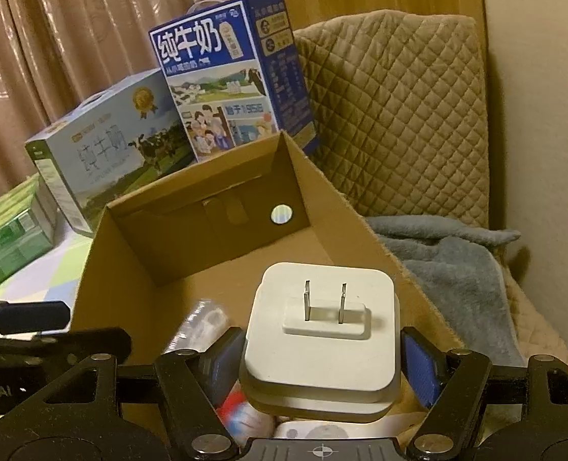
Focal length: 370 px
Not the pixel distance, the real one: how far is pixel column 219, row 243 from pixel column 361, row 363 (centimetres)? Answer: about 34.6 cm
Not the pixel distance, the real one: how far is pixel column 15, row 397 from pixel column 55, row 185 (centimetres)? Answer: about 56.5 cm
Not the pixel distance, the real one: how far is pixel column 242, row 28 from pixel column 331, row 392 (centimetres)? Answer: about 49.6 cm
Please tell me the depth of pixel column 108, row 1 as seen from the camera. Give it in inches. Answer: about 46.2 in
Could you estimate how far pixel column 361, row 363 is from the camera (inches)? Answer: about 4.4 in
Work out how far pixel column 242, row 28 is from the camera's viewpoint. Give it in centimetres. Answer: about 47.2 cm
